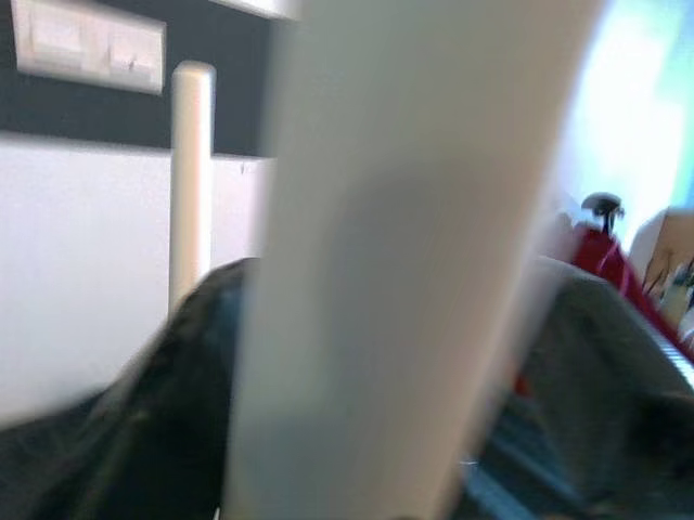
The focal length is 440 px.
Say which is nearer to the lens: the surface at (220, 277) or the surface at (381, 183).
surface at (381, 183)
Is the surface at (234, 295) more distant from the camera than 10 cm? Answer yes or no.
no
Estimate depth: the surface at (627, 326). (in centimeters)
6.4
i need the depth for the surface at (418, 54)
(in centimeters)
4.6
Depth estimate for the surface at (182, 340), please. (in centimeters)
6.3
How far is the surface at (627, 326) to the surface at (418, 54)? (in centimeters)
4.9
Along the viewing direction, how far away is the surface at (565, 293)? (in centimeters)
7.0
